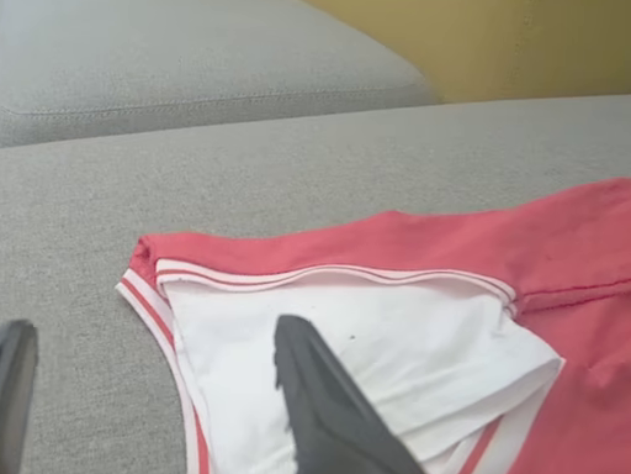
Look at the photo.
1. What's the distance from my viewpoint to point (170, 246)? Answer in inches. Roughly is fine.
12
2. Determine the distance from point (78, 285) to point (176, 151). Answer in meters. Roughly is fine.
0.18
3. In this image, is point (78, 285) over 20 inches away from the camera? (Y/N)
N
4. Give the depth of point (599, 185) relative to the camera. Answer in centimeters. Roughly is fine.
40
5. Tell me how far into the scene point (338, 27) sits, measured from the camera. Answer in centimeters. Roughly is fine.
91
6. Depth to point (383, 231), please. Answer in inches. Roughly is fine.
13
